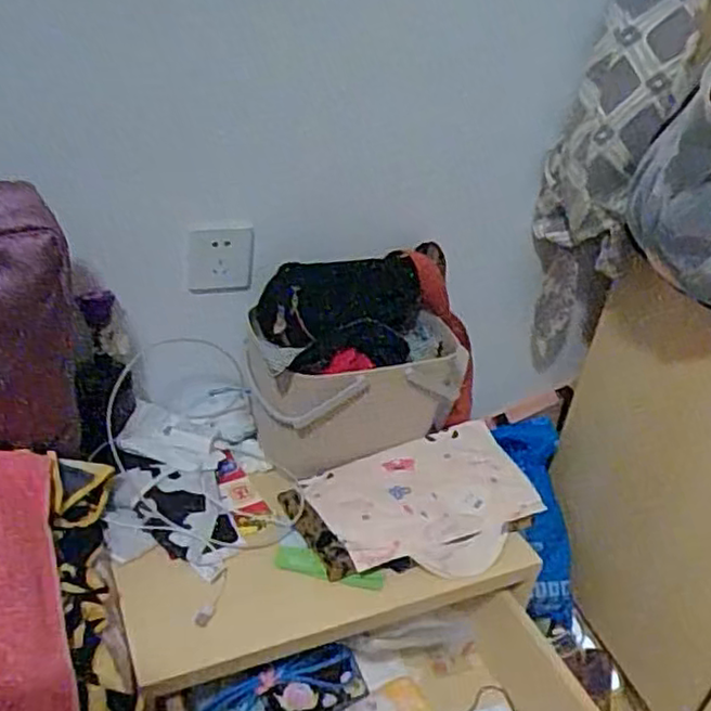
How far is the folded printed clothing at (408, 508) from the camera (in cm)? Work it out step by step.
Opposite edges: (341, 543), (528, 478)
True span: about 25.0 cm
Span in the image = sqrt((528 - 341)^2 + (543 - 478)^2) = 198 px
Focal length: about 720 px
Distance from the camera = focal length * true span / span in the image = 720 * 25.0 / 198 = 90.9 cm
